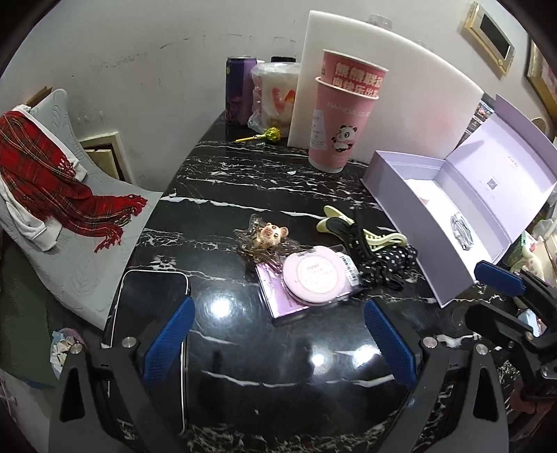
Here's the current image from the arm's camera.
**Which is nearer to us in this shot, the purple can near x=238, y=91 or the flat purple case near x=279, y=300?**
the flat purple case

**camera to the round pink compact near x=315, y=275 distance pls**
17.0 centimeters

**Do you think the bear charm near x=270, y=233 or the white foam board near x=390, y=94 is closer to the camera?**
the bear charm

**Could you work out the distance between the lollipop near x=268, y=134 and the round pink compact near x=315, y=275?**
26.3 centimeters

